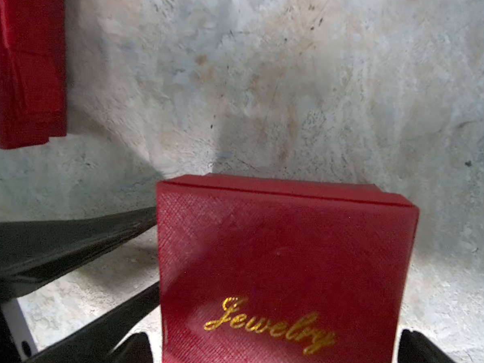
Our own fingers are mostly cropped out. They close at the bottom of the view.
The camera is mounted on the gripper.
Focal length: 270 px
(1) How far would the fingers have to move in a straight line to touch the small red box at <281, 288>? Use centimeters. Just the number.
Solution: 2.3
